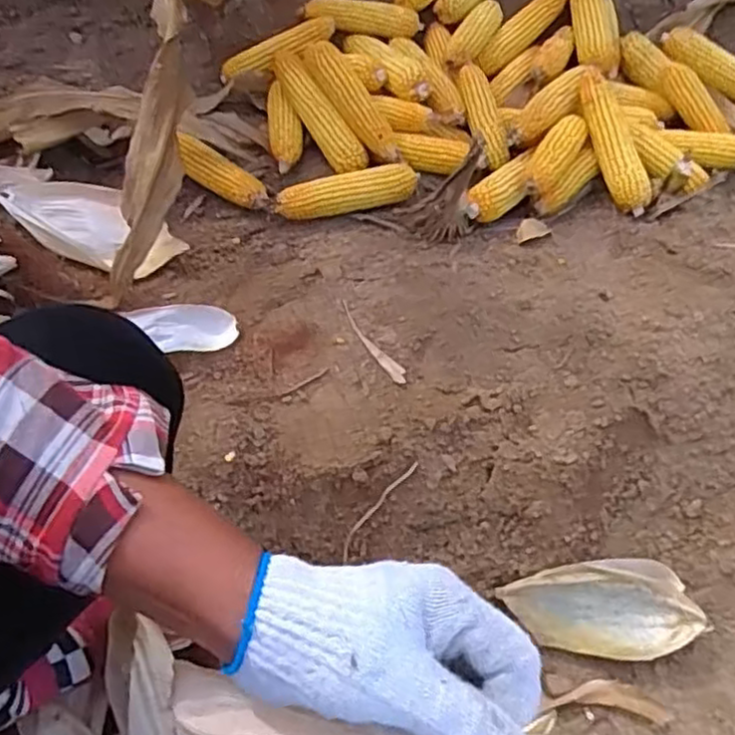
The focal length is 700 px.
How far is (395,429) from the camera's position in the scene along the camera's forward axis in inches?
29.60

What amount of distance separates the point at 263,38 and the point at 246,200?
28.1cm

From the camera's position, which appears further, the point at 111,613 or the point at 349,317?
the point at 349,317

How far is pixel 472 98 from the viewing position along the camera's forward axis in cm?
99.7

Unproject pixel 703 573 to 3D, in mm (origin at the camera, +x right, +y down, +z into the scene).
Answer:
(379, 231, 831)

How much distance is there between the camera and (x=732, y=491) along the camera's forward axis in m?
0.833

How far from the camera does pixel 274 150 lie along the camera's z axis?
99.5cm

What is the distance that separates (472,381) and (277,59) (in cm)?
57.6

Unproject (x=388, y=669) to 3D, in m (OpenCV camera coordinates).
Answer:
(0.008, 0.117, 0.280)

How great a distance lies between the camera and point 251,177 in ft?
3.097

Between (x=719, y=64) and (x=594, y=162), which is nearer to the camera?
(x=594, y=162)

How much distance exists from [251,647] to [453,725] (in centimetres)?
8.4

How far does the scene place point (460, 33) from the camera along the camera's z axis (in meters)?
1.064

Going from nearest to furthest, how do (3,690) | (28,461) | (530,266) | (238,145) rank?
(28,461)
(3,690)
(530,266)
(238,145)

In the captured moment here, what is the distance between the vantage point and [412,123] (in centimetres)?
98.2

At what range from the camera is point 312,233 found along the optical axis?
929mm

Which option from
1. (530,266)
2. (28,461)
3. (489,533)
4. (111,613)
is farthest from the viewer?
(530,266)

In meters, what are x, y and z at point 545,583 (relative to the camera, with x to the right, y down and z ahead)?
(0.190, 0.230, 0.780)

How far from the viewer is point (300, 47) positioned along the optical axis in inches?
40.56

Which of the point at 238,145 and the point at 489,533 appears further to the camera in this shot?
the point at 238,145

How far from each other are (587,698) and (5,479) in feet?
2.218

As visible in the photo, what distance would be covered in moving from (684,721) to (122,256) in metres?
0.777

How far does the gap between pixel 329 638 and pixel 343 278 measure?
588 mm
